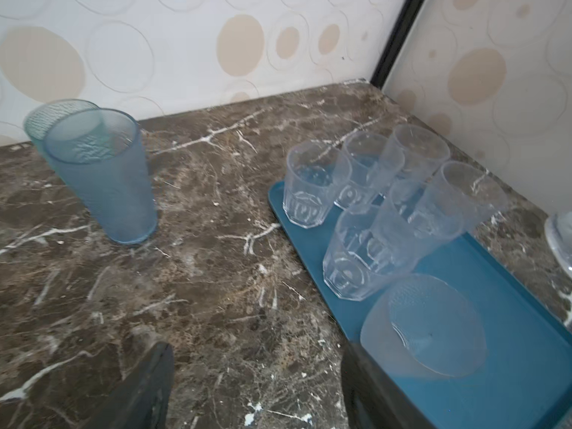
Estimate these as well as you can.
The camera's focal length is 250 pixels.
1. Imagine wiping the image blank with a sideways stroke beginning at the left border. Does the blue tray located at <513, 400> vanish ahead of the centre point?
no
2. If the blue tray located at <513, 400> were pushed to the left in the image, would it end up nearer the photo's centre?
yes
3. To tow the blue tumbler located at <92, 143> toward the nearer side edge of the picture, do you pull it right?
no
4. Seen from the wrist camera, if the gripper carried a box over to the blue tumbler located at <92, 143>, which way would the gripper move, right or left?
left
